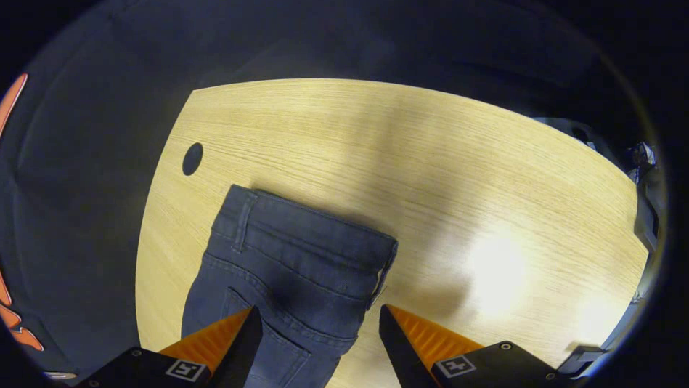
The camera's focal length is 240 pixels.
can see the waist = YES
point (193, 86) observed depth (cm) = 34.6
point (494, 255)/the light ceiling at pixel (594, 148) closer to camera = can't see any light ceiling
counter visible = YES
